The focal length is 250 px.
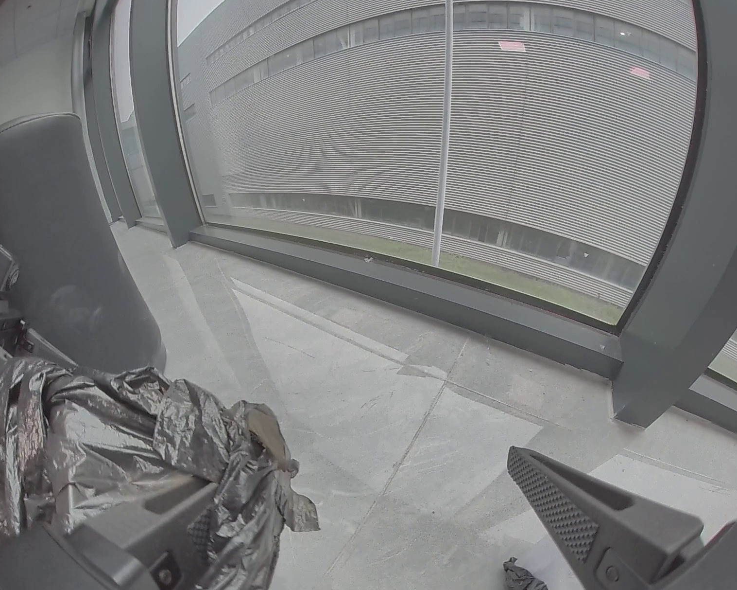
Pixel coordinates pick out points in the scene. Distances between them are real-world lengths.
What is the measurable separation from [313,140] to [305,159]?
1.98 inches

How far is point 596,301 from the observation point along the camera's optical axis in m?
0.335

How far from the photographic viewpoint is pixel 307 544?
0.564ft

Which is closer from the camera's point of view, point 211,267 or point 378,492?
point 378,492

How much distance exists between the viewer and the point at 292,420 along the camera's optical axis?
292mm

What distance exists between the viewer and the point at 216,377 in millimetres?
357

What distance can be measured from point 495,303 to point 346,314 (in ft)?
0.874

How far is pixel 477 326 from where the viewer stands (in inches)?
15.54

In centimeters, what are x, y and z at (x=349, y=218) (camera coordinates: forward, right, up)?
(65.3, -5.2, 20.1)

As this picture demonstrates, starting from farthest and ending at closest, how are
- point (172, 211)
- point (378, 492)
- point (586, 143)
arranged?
point (172, 211)
point (586, 143)
point (378, 492)

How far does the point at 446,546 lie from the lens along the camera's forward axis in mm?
162

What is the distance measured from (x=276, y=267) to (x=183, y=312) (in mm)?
255

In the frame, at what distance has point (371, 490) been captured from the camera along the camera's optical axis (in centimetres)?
21.8

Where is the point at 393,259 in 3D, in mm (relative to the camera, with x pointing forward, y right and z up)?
(531, 52, 76)

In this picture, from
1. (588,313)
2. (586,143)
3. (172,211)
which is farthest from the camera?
(172,211)

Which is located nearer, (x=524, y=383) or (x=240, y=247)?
(x=524, y=383)

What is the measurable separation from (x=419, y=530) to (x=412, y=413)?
139 millimetres

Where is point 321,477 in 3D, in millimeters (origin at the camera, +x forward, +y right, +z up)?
(231, -54, -198)

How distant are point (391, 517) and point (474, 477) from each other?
100 millimetres

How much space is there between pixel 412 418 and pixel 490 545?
0.170m

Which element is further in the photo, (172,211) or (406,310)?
(172,211)

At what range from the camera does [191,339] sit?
17.21 inches

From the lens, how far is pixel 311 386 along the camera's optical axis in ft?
1.102
